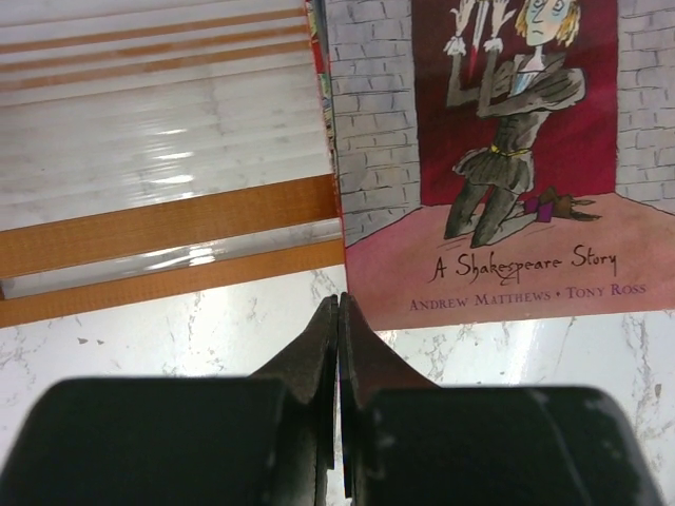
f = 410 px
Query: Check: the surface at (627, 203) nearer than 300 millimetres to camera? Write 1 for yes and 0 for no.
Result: 1
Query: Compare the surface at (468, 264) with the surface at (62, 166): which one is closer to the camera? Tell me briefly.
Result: The surface at (468, 264), by the look of it.
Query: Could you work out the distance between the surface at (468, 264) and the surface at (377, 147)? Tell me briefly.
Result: Just about 52 millimetres.
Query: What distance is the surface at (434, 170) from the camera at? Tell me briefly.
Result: Somewhere near 143 millimetres.
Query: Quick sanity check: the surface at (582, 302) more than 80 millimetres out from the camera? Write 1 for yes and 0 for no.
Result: 1
